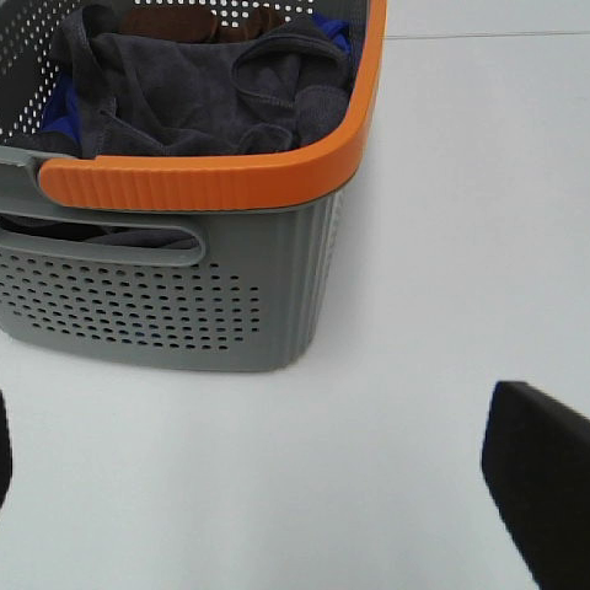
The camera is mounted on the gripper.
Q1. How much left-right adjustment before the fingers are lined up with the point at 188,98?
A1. Left 1.7in

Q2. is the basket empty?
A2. No, there's fabric in it.

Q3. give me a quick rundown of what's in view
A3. A grey plastic basket with an orange rim section holds dark grey, blue and brown fabric on a white surface, with black gripper fingers at the photo's edges.

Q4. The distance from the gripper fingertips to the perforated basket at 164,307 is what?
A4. 9.2in

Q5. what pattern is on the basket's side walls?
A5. rows of small holes

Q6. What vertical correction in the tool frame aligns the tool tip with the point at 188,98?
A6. Up 0.9in

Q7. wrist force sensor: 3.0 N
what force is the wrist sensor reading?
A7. The wrist force sensor reads 3.0 N.

